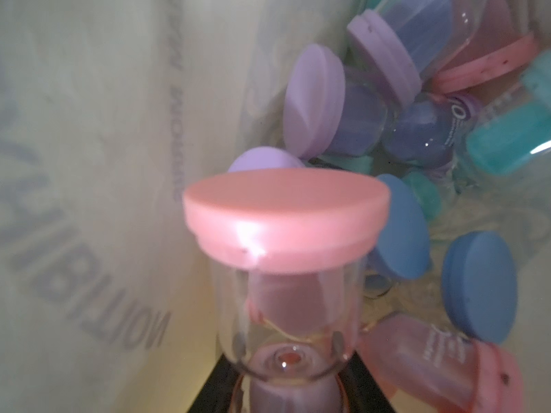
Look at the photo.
Input: Estimate the distance between the camera and the spot at pixel (493, 55).
Output: 10.4 centimeters.
Input: does the spot at pixel (354, 380) sit closer to the lens than the spot at pixel (440, 12) does
Write 1 for yes and 0 for no.
Output: 1
Input: Where along the depth axis is the spot at pixel (459, 272), counting from the camera?
Output: 9.2 centimeters.
